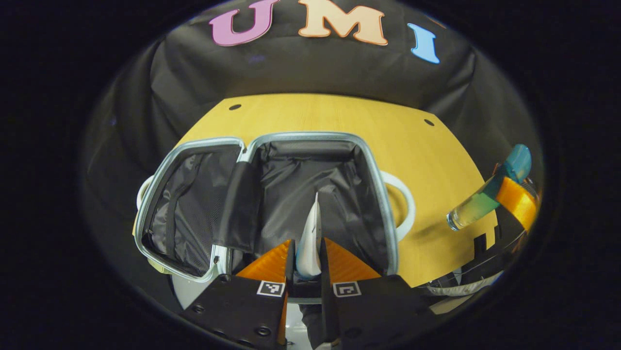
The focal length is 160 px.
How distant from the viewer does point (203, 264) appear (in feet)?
0.538

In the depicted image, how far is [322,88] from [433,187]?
1.895 feet

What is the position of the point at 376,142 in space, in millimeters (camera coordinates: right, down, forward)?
(184, -114, 392)

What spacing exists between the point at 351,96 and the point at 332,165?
0.480m

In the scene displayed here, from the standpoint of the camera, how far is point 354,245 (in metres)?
0.212

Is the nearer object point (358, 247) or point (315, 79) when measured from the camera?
point (358, 247)

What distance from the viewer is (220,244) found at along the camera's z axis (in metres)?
0.154

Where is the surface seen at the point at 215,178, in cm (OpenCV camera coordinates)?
(-17.7, 0.0, 25.4)

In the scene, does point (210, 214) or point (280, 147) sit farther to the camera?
point (280, 147)

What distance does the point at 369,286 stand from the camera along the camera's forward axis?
0.058m

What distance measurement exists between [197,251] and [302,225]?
0.612ft

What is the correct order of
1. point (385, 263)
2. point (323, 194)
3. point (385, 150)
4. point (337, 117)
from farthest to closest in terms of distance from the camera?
1. point (337, 117)
2. point (385, 150)
3. point (323, 194)
4. point (385, 263)

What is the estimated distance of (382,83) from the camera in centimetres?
49.2

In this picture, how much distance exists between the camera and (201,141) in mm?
275

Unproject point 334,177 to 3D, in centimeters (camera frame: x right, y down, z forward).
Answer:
(4.8, -0.2, 29.8)

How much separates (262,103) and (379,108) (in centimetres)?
46.9

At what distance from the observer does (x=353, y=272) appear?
81 millimetres

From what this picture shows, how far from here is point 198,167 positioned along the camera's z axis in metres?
0.271

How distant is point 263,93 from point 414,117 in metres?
0.672

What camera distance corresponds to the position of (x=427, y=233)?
9.07 inches

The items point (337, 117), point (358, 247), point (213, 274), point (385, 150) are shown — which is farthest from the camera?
point (337, 117)

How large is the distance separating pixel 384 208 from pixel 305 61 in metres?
0.610
